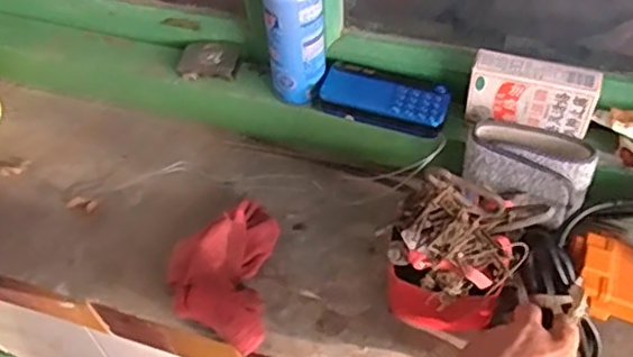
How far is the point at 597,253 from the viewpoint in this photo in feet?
1.851

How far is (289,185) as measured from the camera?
2.210ft

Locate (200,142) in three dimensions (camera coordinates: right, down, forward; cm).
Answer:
(-12.5, -3.9, 72.2)

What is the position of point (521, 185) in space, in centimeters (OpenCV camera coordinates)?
(17.6, 0.6, 57.7)

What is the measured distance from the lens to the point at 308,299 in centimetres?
60.2

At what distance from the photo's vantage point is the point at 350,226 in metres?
0.644

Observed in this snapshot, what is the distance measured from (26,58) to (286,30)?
366 mm

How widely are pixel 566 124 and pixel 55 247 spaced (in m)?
0.494

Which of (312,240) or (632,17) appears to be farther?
(632,17)

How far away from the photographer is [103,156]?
71.4 centimetres

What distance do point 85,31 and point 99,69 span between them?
46 millimetres

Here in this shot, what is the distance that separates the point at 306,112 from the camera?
667mm

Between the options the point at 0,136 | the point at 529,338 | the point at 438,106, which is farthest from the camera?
the point at 0,136

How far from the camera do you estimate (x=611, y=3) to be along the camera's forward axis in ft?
4.967

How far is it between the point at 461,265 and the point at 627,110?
0.214m

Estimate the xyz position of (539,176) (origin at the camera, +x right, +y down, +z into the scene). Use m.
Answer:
(0.184, -0.001, 0.557)

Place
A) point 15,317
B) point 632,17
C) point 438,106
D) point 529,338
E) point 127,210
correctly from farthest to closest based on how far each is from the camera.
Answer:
point 632,17 > point 15,317 > point 127,210 > point 438,106 > point 529,338

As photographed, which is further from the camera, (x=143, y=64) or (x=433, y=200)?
(x=143, y=64)

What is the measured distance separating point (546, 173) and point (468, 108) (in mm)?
102

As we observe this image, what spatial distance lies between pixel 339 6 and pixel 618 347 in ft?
1.268

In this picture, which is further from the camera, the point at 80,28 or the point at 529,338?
the point at 80,28

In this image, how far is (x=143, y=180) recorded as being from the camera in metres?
0.691

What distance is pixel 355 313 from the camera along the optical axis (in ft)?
1.959
